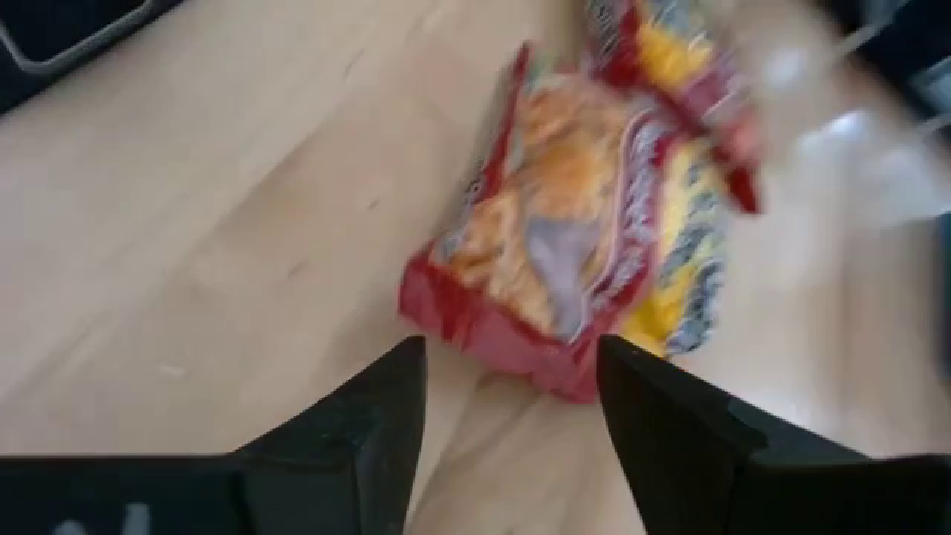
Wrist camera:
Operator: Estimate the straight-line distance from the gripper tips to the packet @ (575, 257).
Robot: 4.0cm
